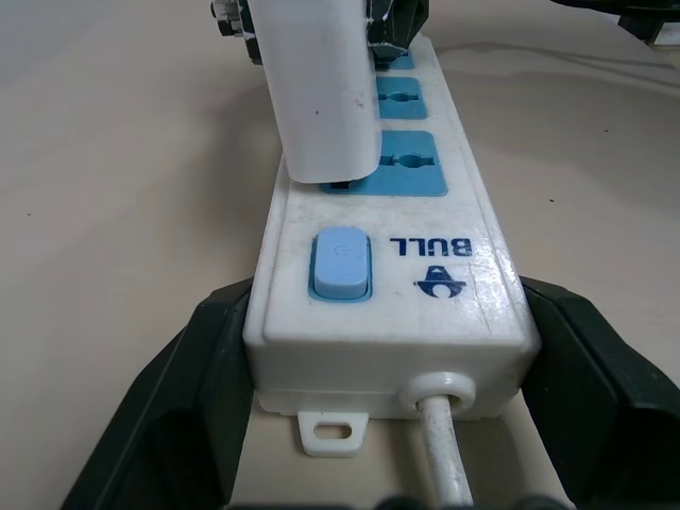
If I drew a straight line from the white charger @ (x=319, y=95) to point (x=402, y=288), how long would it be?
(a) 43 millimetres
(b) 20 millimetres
(a) 43 millimetres
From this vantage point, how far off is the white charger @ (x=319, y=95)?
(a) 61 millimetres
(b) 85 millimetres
(b) 85 millimetres
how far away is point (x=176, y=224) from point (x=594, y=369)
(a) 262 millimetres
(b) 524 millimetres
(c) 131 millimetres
(c) 131 millimetres
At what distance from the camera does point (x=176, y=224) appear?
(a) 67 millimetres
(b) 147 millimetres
(b) 147 millimetres
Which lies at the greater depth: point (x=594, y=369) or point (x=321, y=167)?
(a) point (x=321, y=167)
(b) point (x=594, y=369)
(a) point (x=321, y=167)
